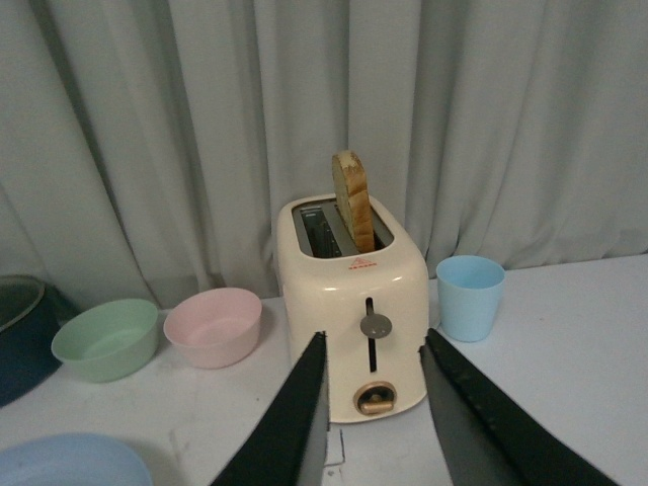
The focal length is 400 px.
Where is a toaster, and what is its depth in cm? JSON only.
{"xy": [354, 304], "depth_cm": 32.3}
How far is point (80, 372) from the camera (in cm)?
45.2
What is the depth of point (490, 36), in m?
0.42
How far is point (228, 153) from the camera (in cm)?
46.6
